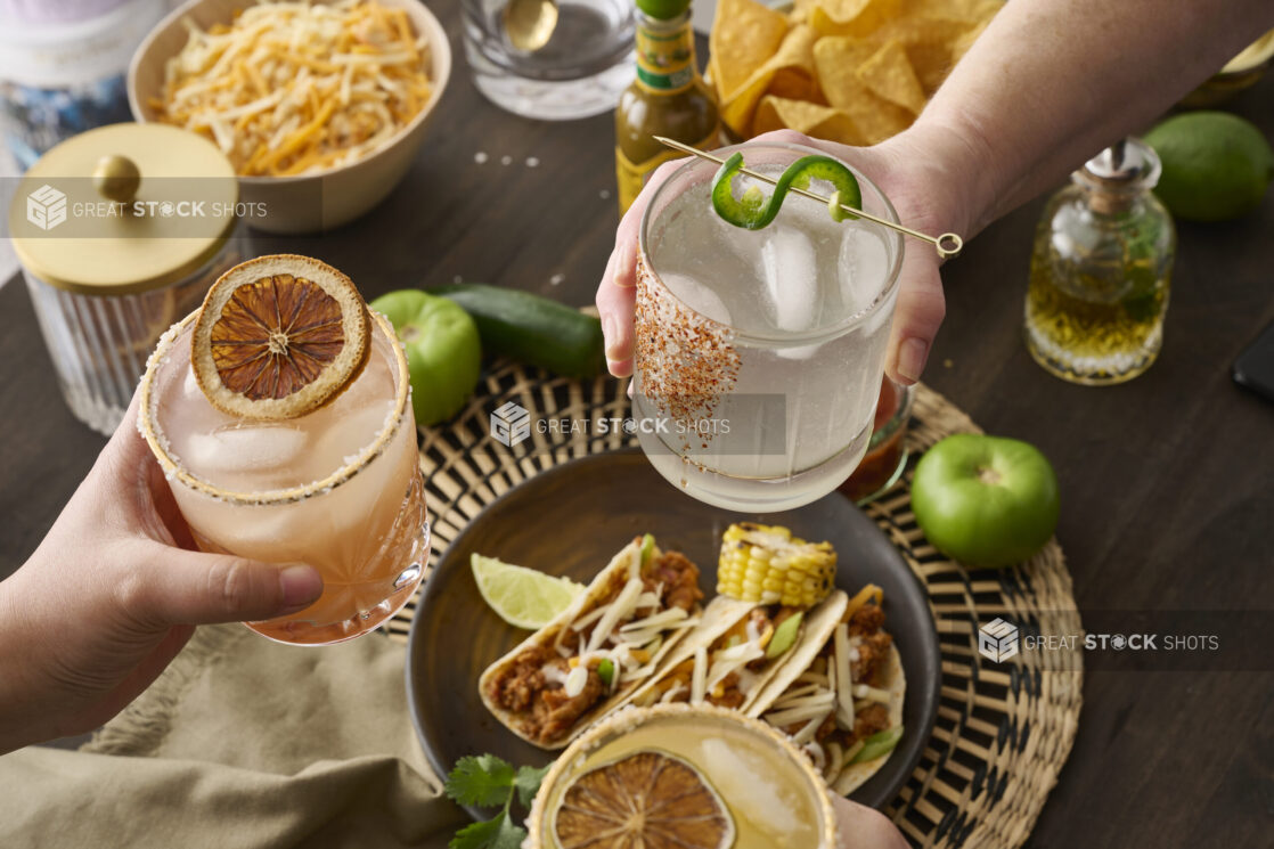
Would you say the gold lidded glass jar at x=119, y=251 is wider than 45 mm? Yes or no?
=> yes
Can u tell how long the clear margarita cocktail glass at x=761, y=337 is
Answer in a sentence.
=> The overall length of the clear margarita cocktail glass at x=761, y=337 works out to 127 mm.
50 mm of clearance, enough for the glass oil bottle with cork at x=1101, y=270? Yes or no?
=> no
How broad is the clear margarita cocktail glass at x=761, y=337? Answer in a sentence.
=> From the image, the width of the clear margarita cocktail glass at x=761, y=337 is estimated at 86 mm.
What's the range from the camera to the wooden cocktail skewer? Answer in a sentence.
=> Judging by eye, the wooden cocktail skewer is 626 mm from the camera.
